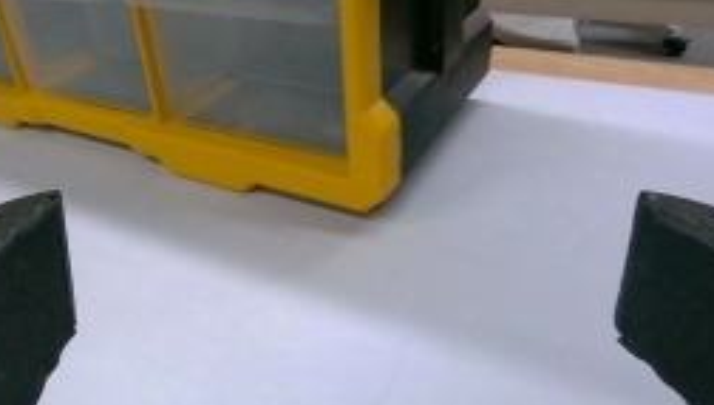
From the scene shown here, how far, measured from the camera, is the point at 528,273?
0.811ft

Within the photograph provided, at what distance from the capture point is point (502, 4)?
56.38 inches

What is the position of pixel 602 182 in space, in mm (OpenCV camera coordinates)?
(112, -10, 298)

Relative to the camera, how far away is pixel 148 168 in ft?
1.079

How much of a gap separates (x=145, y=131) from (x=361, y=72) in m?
0.137

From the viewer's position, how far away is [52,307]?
0.086 meters

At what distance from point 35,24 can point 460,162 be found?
25.4cm

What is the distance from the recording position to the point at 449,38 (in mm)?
294

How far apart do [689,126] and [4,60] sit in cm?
40.5

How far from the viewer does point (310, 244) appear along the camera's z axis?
0.266 metres

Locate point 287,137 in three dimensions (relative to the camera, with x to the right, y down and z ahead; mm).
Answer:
(-33, -31, 287)

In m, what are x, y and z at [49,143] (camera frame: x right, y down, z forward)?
(-0.191, -0.037, 0.361)

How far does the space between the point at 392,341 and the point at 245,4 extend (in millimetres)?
143

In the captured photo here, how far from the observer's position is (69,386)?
205mm

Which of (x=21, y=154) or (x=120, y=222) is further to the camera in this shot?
(x=21, y=154)

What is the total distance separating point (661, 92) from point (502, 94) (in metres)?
0.089

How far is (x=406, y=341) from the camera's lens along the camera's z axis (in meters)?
0.220

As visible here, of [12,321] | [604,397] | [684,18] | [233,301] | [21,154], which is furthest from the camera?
[684,18]

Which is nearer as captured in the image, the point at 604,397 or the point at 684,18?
the point at 604,397

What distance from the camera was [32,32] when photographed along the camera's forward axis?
34.1cm

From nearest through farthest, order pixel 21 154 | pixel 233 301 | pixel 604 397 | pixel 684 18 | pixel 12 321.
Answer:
pixel 12 321 < pixel 604 397 < pixel 233 301 < pixel 21 154 < pixel 684 18

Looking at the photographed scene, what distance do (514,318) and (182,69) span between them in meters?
0.191

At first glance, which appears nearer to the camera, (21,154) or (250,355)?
(250,355)
